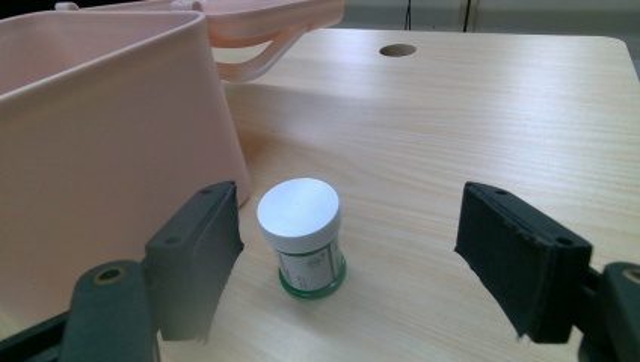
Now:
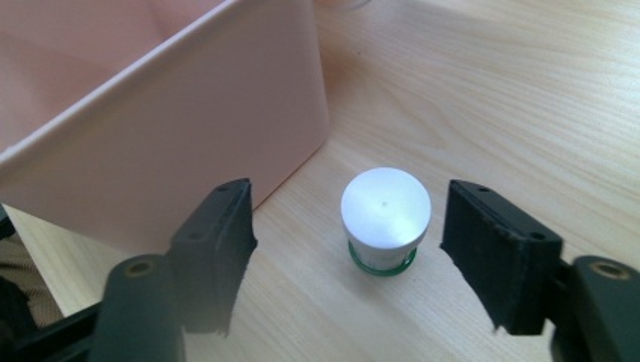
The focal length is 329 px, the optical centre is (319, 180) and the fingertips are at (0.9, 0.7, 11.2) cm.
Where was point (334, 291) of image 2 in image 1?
[267, 323]
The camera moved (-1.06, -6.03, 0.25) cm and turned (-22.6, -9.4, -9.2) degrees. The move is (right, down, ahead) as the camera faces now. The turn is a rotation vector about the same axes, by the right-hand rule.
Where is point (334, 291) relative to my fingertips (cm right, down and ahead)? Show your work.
Same point in image 1: (267, 323)
Lens distortion: small
Without the rotation = (267, 323) rotated by (22.6, 9.4, 9.2) degrees = (314, 180)
Shift in y = 180 - 291 = -111 px
Pixels from centre = 180 - 180 = 0 px
Depth = (focal length · move down - pixels from centre · move ahead) / shift = (329 · (-6.03) - 0 · 0.25) / (-111) = (-1983.87 - 0) / (-111) = -1983.87 / (-111) = 17.9 cm
Right of the camera = (x - centre x) · depth / focal length = (334 - 319) · 17.9 / 329 = 0.8 cm
Down from the camera = (y - centre y) · depth / focal length = (291 - 180) · 17.9 / 329 = 6.0 cm
From the fingertips = (right, down, depth) - fingertips = (0.8, 6.0, 17.9) - (0.9, 0.7, 11.2) = (-0.1, 5.3, 6.7) cm
Is that point where the fingertips would close? no
